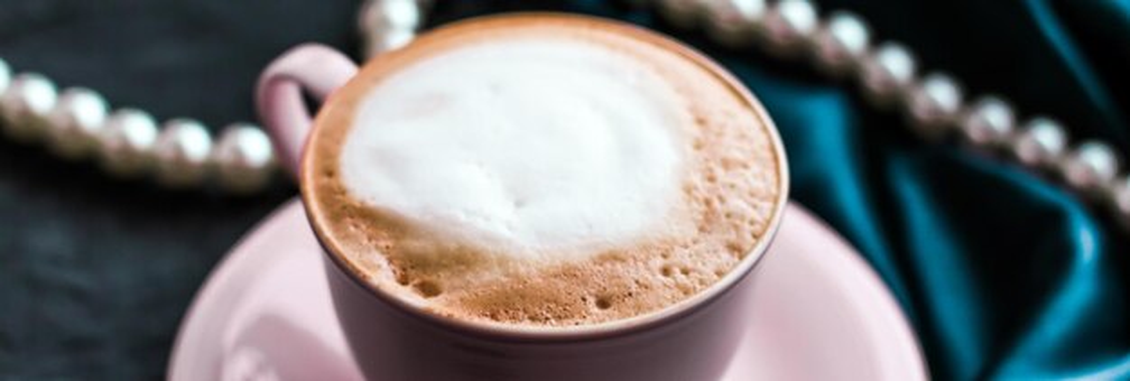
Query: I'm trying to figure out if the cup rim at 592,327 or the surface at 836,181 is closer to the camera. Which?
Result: cup rim at 592,327
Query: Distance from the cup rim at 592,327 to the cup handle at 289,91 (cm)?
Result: 10.0
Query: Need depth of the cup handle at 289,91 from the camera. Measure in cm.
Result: 36.5
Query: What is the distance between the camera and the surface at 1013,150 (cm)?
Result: 44.5
